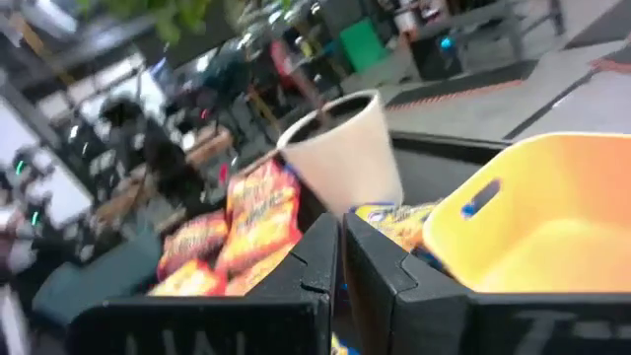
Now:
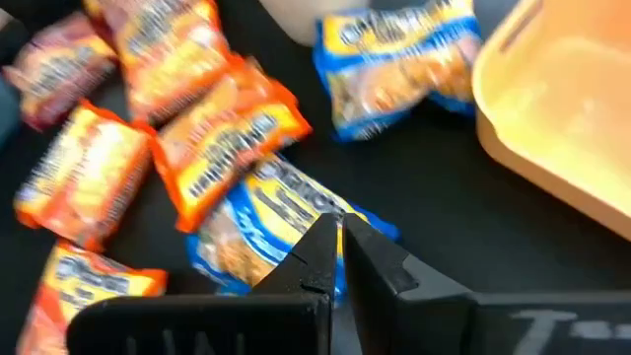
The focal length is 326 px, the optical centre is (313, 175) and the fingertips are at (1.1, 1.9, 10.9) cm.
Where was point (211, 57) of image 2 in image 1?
[280, 231]
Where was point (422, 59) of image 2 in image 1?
[415, 229]
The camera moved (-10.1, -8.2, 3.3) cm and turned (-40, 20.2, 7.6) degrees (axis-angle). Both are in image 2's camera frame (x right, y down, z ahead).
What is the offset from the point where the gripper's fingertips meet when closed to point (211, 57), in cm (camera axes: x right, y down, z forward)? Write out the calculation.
In image 1: (280, 231)
Lens distortion: small
Corrected for the turn = (280, 231) rotated by (40, -20.2, -7.6) degrees = (126, -10)
Disparity in x = 126 - 211 = -85 px
Pixels from centre = 126 - 313 = -187 px
Depth = (focal length * move right - pixels from centre * move ahead) / disparity = (326 * (-10.1) - (-187) * 3.3) / (-85) = (-3292.6 - (-617.1)) / (-85) = -2675.5 / (-85) = 31.5 cm
Right of the camera: about -9.9 cm
Down from the camera: about -11.5 cm
Offset = (right, down, depth) - fingertips = (-9.9, -11.5, 31.5) - (1.1, 1.9, 10.9) = (-11.0, -13.4, 20.6) cm
Would the fingertips close on that exact spot? no
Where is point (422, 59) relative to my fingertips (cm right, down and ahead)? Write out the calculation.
In image 1: (415, 229)
Lens distortion: small
Corrected for the turn = (415, 229) rotated by (40, -20.2, -7.6) degrees = (288, -25)
Disparity in x = 288 - 422 = -134 px
Pixels from centre = 288 - 313 = -25 px
Depth = (focal length * move right - pixels from centre * move ahead) / disparity = (326 * (-10.1) - (-25) * 3.3) / (-134) = (-3292.6 - (-82.5)) / (-134) = -3210.1 / (-134) = 24.0 cm
Right of the camera = (x - centre x) * depth / focal length = (422 - 313) * 24.0 / 326 = 8.0 cm
Down from the camera = (y - centre y) * depth / focal length = (59 - 175) * 24.0 / 326 = -8.5 cm
Offset = (right, down, depth) - fingertips = (8.0, -8.5, 24.0) - (1.1, 1.9, 10.9) = (6.9, -10.4, 13.1) cm
Would the fingertips close on that exact spot? no
